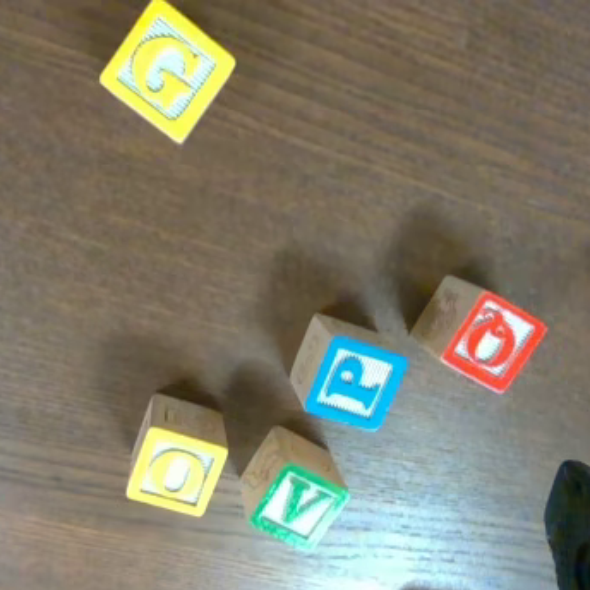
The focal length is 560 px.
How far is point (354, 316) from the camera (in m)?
0.226
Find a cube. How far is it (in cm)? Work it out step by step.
Pixel: (167, 71)
Edges: (127, 40), (210, 100)
Apparent size = sqrt((210 - 127)^2 + (100 - 40)^2) = 102 px
True size ≈ 3.0 cm
Depth = focal length * true size / apparent size = 560 * 3.0 / 102 = 16.5 cm
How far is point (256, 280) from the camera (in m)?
0.219
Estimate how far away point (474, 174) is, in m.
0.216
